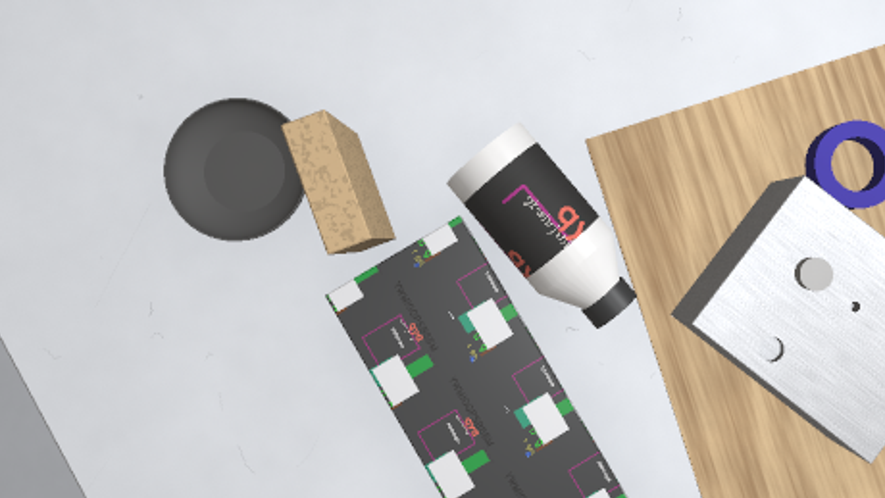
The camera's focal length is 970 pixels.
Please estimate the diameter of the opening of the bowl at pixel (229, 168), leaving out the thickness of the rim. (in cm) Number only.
8.0
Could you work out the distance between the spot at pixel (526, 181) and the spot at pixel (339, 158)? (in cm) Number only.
10.8
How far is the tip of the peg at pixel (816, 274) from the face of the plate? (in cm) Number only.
0.9
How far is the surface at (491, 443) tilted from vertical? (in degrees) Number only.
90
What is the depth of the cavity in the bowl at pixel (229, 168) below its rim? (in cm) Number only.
1.8
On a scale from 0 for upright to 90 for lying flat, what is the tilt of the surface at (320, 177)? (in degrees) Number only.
90
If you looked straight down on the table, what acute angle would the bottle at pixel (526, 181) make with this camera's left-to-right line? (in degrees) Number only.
50
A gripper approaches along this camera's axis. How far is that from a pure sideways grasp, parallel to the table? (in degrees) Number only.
86
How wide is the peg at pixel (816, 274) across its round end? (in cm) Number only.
1.7
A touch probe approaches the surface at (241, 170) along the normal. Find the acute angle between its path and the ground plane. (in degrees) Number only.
90
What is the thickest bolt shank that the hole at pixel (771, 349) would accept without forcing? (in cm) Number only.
1.3
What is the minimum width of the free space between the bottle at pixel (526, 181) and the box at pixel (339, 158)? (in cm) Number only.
4.0
